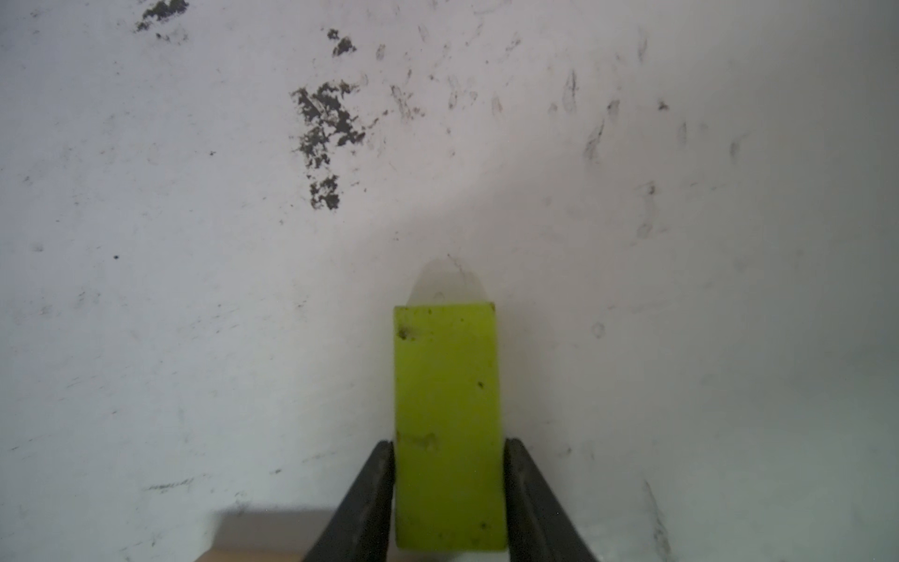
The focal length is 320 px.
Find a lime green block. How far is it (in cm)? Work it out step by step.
Pixel: (451, 496)
Edges: (396, 429), (500, 426)
Size in the image = √((500 - 396)² + (429 - 426)²) = 104 px
Real size ≈ 2.8 cm
Distance = focal length · real size / size in the image = 320 · 2.8 / 104 = 8.6 cm
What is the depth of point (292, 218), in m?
0.11
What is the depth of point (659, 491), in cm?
9.3
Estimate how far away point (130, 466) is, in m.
0.11
